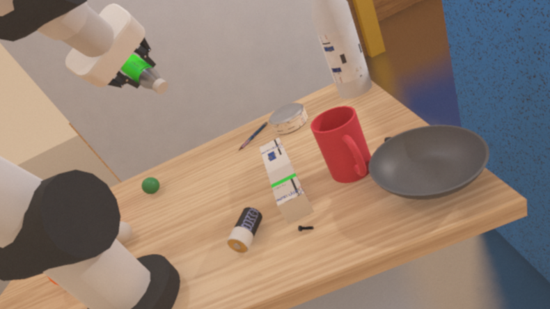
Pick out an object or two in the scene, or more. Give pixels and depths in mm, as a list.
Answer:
- battery (244, 230): 462 mm
- bowl (429, 161): 450 mm
- box (285, 182): 493 mm
- mug (338, 141): 452 mm

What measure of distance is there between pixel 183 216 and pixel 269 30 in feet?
2.29

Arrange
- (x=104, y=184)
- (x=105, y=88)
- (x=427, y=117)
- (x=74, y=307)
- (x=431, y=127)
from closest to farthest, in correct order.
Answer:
(x=104, y=184), (x=431, y=127), (x=74, y=307), (x=105, y=88), (x=427, y=117)

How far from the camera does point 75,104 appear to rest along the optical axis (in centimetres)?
109.8

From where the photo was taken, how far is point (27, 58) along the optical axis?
1014 millimetres

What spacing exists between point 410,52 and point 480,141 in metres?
2.24

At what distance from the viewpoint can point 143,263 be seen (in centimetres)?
49.0

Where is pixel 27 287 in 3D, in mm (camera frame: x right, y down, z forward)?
(-501, 270, 652)

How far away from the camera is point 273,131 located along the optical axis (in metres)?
0.75

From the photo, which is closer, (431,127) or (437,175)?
(437,175)

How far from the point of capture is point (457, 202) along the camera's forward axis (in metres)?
0.38

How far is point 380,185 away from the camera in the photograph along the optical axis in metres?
0.41

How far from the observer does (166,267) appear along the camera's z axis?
46.0 centimetres

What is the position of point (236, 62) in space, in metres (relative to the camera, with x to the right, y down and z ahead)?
(-0.130, -0.309, 1.089)

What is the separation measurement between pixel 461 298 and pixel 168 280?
0.85 m

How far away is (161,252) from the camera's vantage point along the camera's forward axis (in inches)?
21.76

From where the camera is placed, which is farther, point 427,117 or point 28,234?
point 427,117

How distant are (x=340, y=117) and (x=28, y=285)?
70.5 cm
